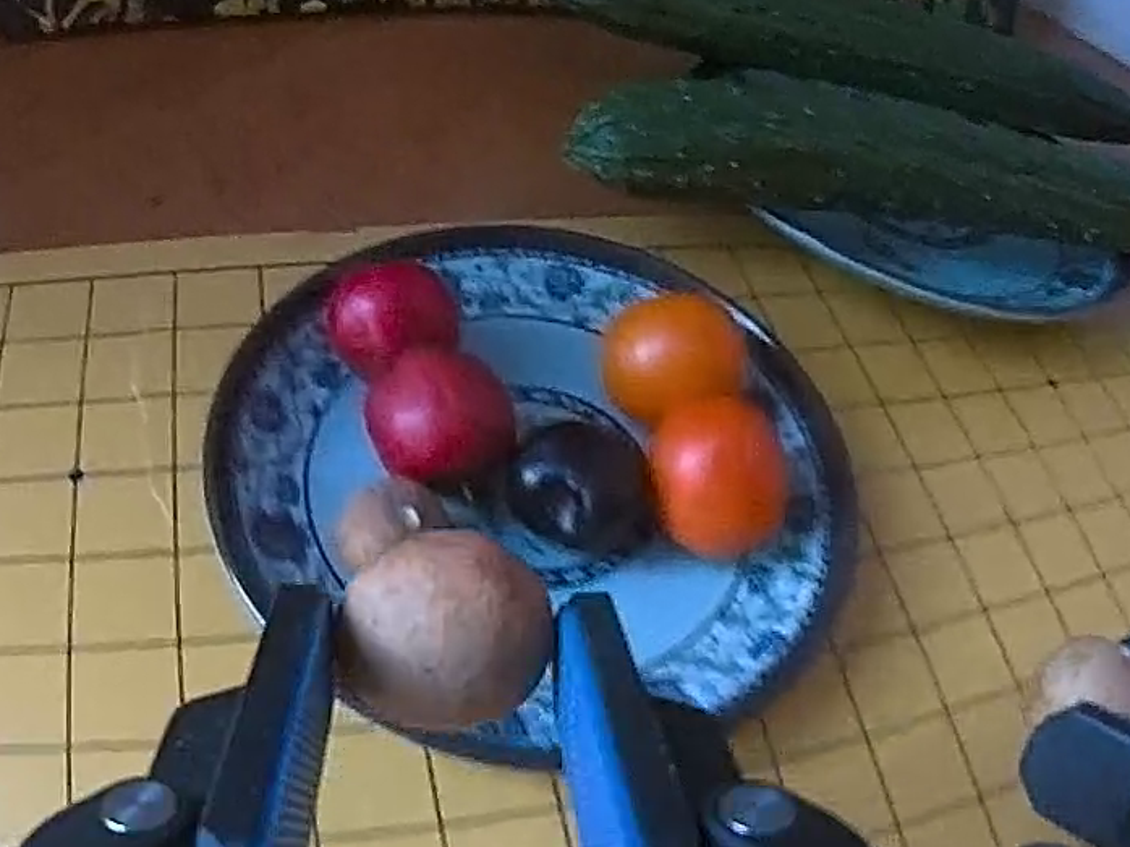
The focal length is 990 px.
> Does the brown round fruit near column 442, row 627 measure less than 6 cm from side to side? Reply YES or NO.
YES
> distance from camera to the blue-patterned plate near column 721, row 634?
20.0 cm
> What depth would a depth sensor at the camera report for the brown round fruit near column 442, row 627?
11.0 cm
